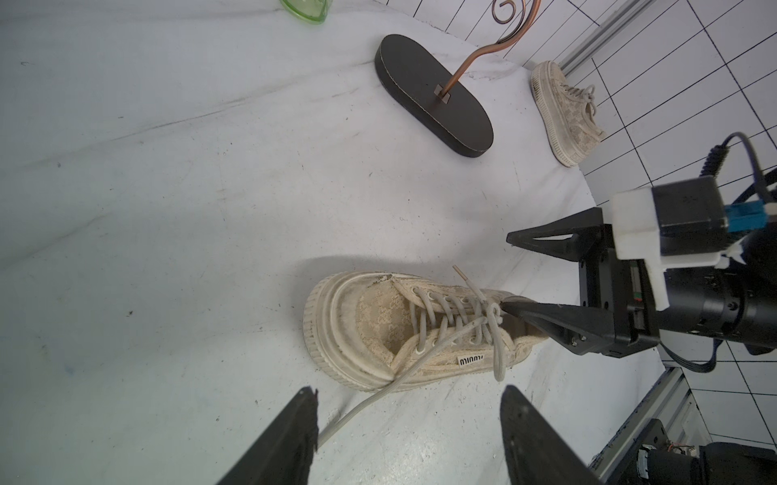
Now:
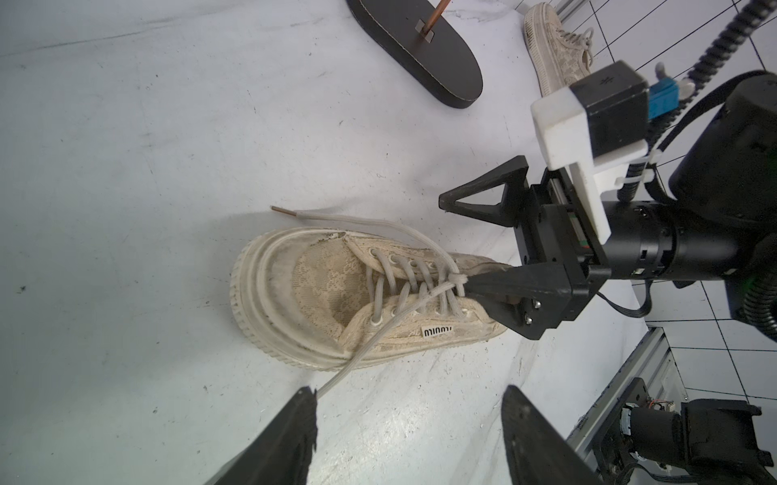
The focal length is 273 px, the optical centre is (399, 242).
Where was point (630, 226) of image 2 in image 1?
moved
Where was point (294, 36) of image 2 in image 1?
[334, 104]
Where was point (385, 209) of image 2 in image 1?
[406, 248]
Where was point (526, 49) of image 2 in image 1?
[533, 100]
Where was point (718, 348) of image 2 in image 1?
[740, 392]
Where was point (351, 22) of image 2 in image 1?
[380, 90]
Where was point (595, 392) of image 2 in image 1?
[609, 432]
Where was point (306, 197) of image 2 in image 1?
[341, 239]
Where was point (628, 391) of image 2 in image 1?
[645, 432]
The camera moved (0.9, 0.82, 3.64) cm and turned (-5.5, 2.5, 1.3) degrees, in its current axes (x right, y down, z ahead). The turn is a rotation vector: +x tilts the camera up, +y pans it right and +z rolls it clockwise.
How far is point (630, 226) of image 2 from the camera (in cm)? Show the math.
Match in image 1: it moved, so can't triangulate
Depth ~ 18.5 cm
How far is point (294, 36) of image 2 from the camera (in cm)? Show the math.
Match in image 1: (334, 104)
Lens distortion: small, but non-square pixels can throw off triangulation
Depth ~ 26.8 cm
